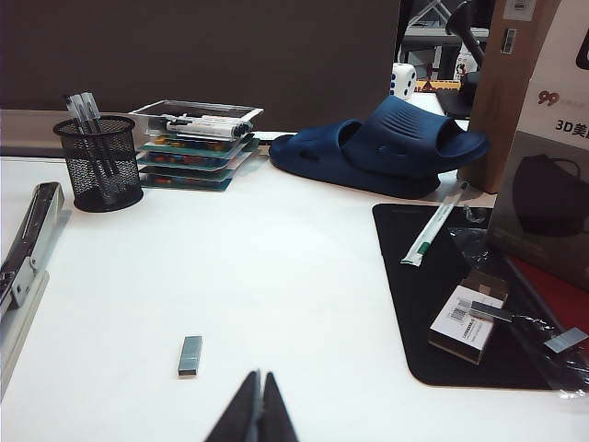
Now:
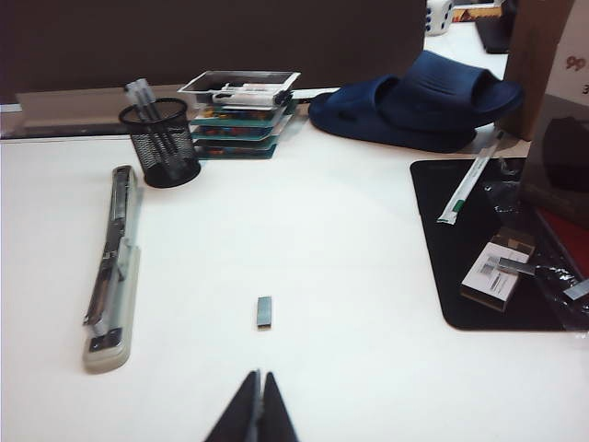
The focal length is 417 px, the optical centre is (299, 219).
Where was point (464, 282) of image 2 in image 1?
[433, 327]
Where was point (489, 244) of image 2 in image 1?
[458, 287]
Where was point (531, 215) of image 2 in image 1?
[501, 262]
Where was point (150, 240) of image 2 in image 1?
[65, 266]
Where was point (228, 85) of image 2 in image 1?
[186, 115]
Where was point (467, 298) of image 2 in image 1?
[436, 347]
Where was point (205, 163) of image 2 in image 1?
[149, 191]
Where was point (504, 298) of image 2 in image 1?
[480, 347]
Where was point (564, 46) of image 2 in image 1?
[536, 82]
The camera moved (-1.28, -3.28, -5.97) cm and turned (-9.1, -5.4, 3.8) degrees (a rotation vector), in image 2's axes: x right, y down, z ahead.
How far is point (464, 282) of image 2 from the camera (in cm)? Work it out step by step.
In image 1: (433, 327)
Lens distortion: small
With the camera's turn undone = (433, 327) rotated by (9.1, 5.4, -3.8) degrees = (478, 251)
Parallax in y = 251 - 282 = -31 px
Pixels from centre = 251 - 219 = 32 px
Depth = (focal length * move down - pixels from centre * move ahead) / parallax = (417 * (-3.28) - 32 * (-5.97)) / (-31) = (-1367.76 - (-191.04)) / (-31) = -1176.72 / (-31) = 38.0 cm
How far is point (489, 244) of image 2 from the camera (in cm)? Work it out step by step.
In image 1: (458, 287)
Lens distortion: small
With the camera's turn undone = (458, 287) rotated by (9.1, 5.4, -3.8) degrees = (505, 209)
Parallax in y = 209 - 244 = -35 px
Pixels from centre = 209 - 219 = -10 px
Depth = (focal length * move down - pixels from centre * move ahead) / parallax = (417 * (-3.28) - (-10) * (-5.97)) / (-35) = (-1367.76 - 59.7) / (-35) = -1427.46 / (-35) = 40.8 cm
